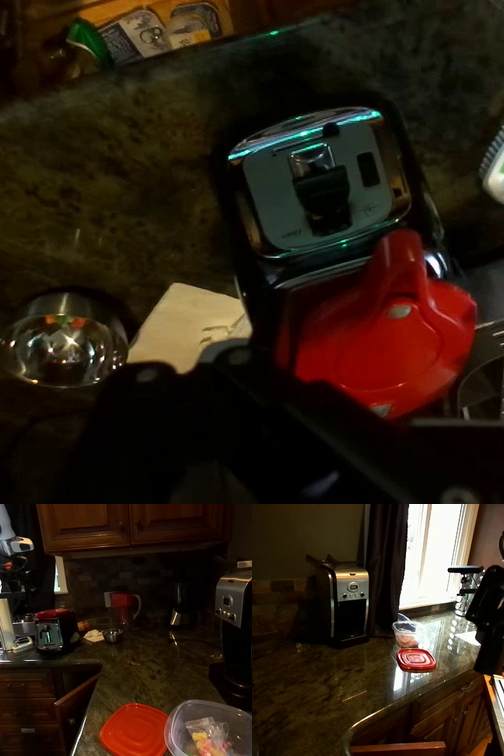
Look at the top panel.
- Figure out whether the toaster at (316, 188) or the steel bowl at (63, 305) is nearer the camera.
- the toaster
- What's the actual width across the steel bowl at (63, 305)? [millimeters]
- 120 millimeters
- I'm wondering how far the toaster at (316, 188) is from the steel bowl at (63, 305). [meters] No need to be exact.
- 0.32 meters
